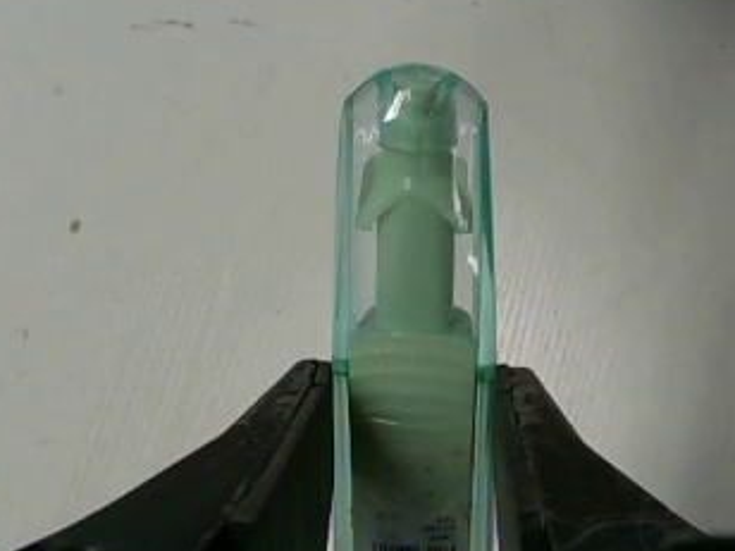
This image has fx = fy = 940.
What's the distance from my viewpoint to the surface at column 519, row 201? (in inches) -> The surface at column 519, row 201 sits about 16 inches away.
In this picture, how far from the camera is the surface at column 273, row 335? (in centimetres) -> About 42 centimetres from the camera.
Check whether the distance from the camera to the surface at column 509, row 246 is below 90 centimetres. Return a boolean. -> true
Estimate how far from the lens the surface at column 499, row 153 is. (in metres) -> About 0.41 metres from the camera.
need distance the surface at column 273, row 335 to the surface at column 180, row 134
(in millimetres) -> Best guess: 112 millimetres.
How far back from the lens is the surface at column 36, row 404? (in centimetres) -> 45 centimetres, roughly.
